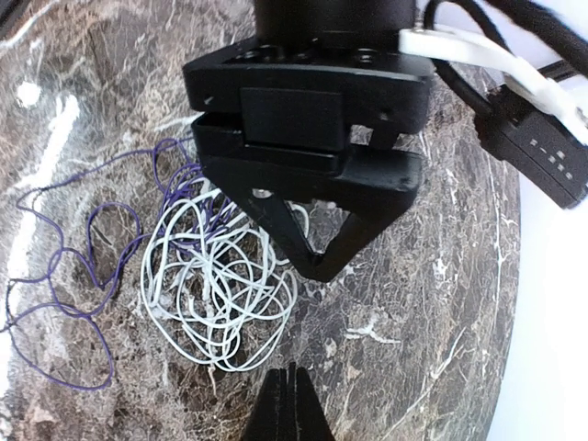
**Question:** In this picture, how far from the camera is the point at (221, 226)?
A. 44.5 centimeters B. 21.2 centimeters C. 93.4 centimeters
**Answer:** B. 21.2 centimeters

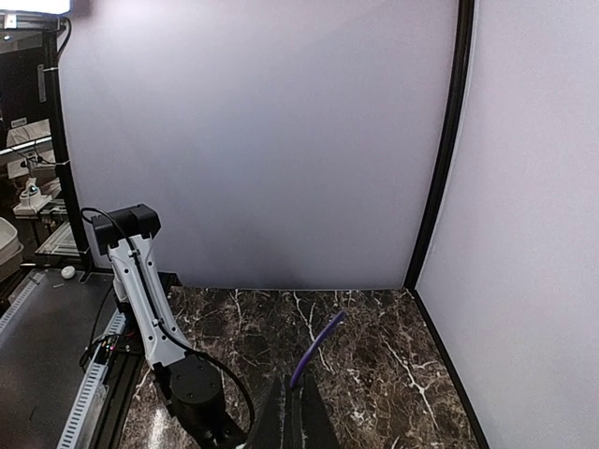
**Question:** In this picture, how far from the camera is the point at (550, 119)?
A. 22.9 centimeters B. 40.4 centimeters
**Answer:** B. 40.4 centimeters

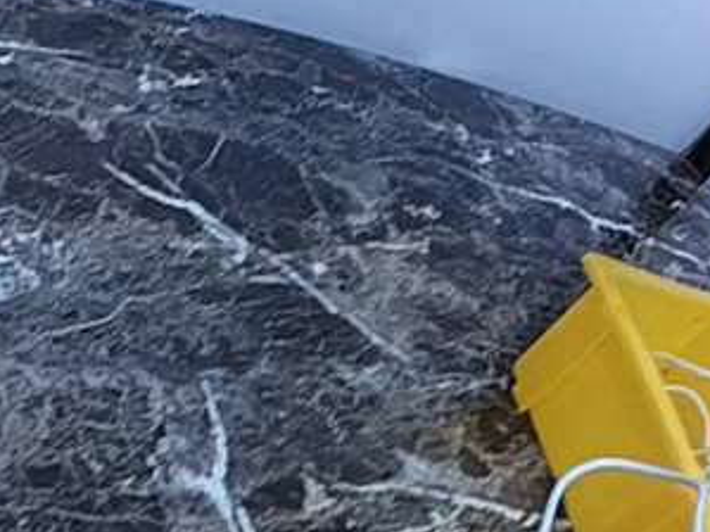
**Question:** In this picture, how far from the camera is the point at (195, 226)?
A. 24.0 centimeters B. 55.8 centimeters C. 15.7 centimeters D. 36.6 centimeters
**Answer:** D. 36.6 centimeters

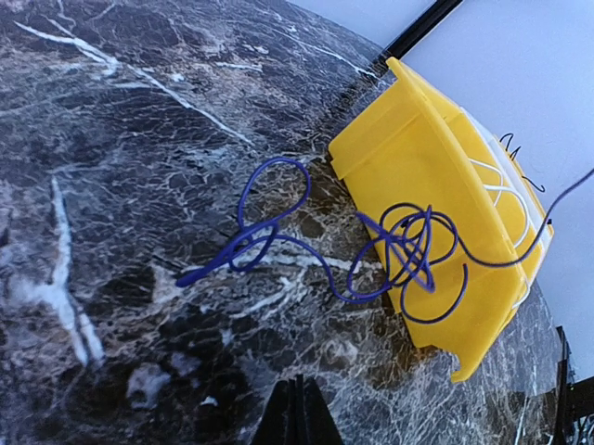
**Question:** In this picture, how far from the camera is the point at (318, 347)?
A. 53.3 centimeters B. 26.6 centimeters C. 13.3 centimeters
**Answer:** C. 13.3 centimeters

